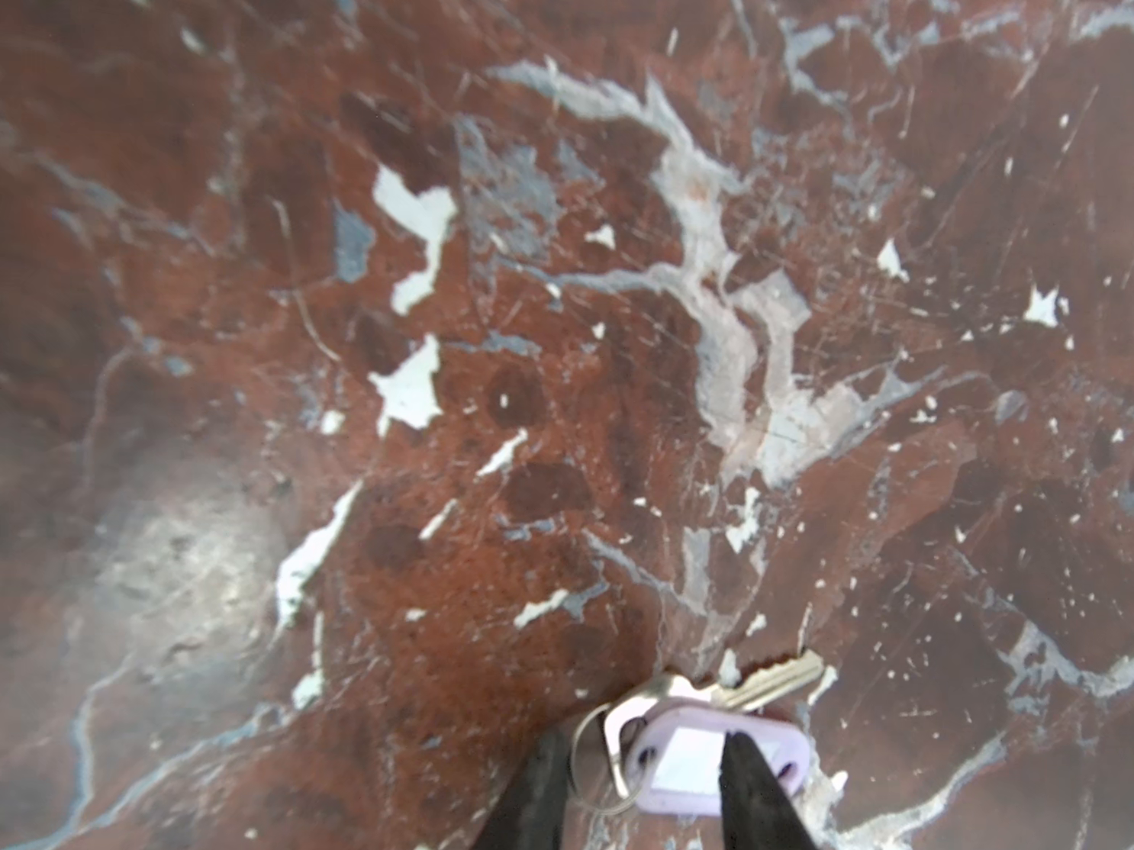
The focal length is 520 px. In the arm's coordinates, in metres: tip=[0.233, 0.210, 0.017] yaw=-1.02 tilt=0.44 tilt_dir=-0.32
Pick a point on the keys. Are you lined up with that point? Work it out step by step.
Keys: pixel (690, 758)
Going straight down, the gripper lands at: (614, 720)
Offset right in the picture ≈ 0.017 m
Offset up in the picture ≈ -0.011 m
Picture right, in the arm's axes = (cos(yaw), sin(yaw)) = (cos(-1.02), sin(-1.02)) = (0.523, -0.852)
Picture up, in the arm's axes = (-sin(yaw), cos(yaw)) = (0.852, 0.523)
Move = offset right * picture right + offset up * picture up = 0.017 * (0.523, -0.852) + (-0.011) * (0.852, 0.523) = (0.000, -0.020) m
Target = tip + move = (0.233, 0.210) + (0.000, -0.020) = (0.233, 0.190) m
Distance to move = sqrt(0.000^2 + (-0.020)^2) = 0.02000 m
Lined up (within 0.02 m)? 0.02000 >= 0.02, so no
